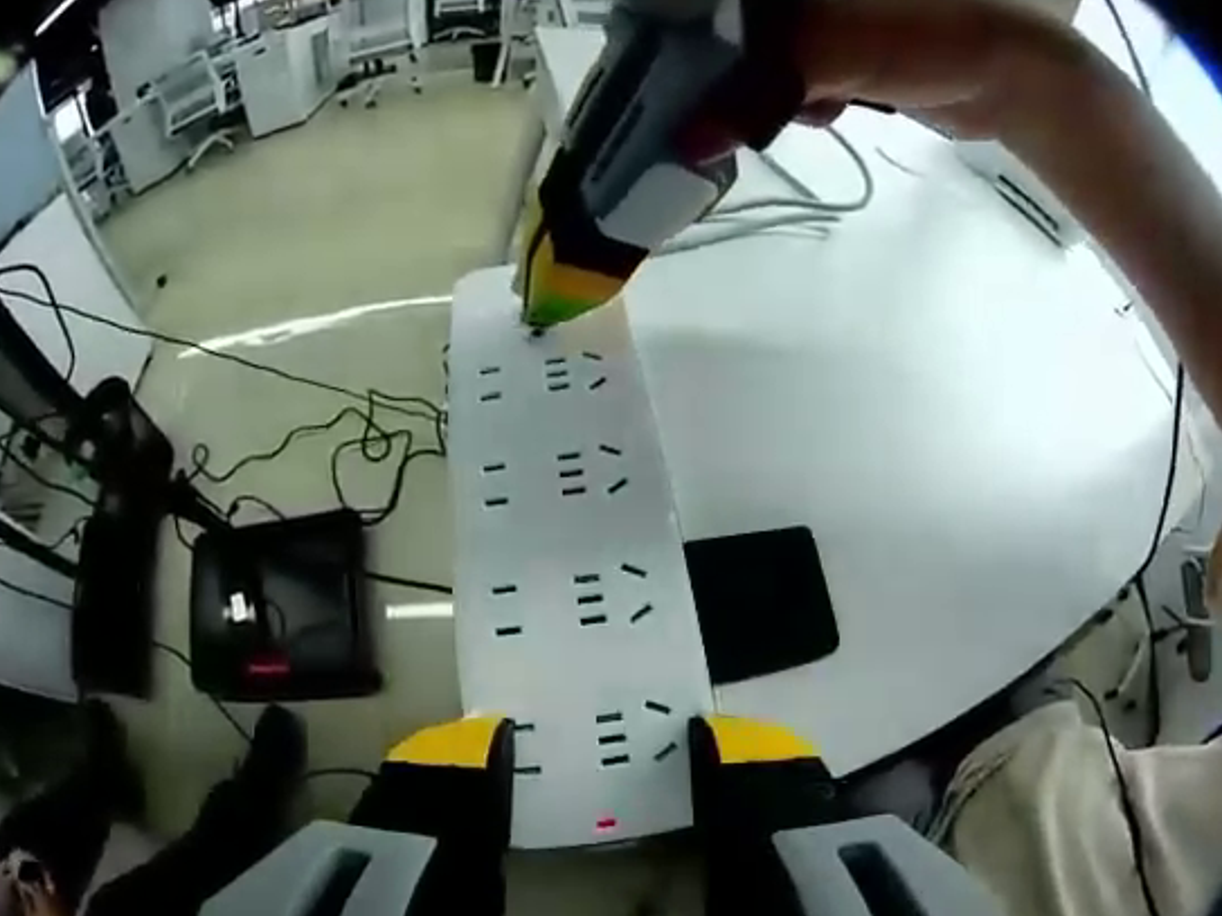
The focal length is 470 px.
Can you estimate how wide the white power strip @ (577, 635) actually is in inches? 2.8 in
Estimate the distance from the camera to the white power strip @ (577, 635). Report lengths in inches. 5.3 in
